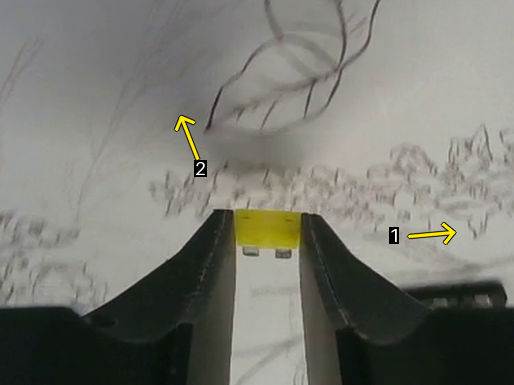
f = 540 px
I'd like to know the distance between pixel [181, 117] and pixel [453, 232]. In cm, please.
9.8

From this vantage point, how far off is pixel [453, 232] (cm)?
17.9

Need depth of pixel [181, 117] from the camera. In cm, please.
14.9

